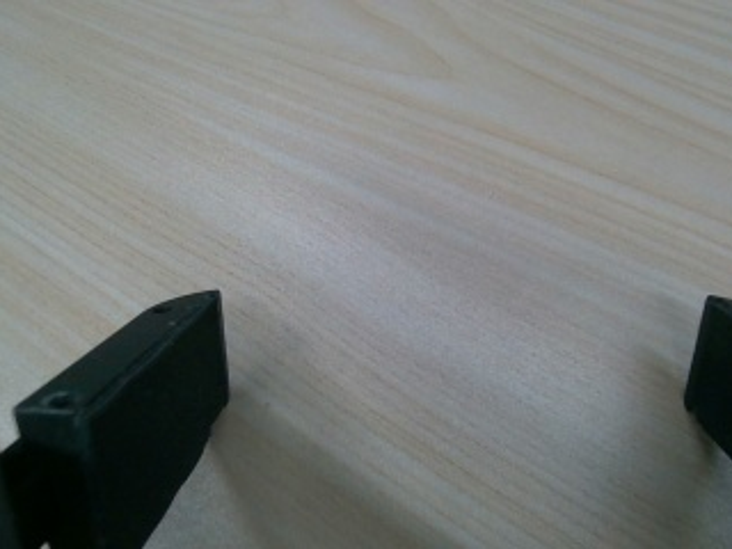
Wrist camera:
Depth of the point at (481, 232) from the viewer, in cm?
11.5cm

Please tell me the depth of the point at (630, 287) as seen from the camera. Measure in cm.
10.6cm

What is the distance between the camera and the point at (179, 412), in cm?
7.2cm

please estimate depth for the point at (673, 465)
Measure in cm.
8.9cm

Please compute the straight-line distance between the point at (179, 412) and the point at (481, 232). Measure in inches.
2.9in

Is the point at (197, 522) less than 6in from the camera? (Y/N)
Y

